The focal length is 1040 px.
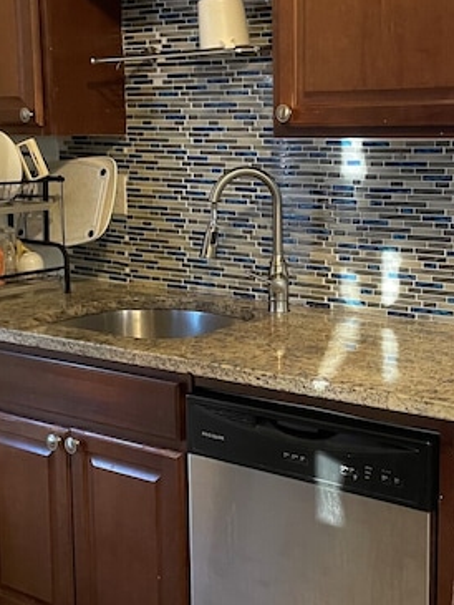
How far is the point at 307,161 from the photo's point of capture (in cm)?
269

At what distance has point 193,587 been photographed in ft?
7.41

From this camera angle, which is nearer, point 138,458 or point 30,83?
point 138,458

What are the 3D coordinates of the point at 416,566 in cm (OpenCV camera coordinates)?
(34, 47, 187)

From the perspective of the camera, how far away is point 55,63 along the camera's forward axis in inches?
113

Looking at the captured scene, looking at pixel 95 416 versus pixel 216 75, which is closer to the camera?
pixel 95 416

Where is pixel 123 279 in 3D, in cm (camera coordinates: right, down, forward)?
(-32, -7, 322)

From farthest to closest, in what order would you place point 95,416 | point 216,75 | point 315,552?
point 216,75 → point 95,416 → point 315,552

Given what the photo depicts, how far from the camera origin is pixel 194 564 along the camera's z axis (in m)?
2.24

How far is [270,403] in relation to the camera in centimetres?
206

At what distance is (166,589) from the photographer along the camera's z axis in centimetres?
232

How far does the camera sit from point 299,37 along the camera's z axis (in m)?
2.27

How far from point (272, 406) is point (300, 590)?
37cm

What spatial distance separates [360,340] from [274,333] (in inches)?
8.1

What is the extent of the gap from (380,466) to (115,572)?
0.83 metres

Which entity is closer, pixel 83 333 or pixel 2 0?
pixel 83 333

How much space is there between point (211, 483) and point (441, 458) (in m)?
0.55

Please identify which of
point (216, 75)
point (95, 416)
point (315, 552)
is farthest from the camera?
point (216, 75)

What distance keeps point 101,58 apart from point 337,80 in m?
0.99

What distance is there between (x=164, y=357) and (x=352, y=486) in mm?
518

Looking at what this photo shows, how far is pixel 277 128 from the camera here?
2.36 m

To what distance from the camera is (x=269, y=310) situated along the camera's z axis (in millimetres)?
2722

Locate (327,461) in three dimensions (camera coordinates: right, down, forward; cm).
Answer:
(19, 30, 195)
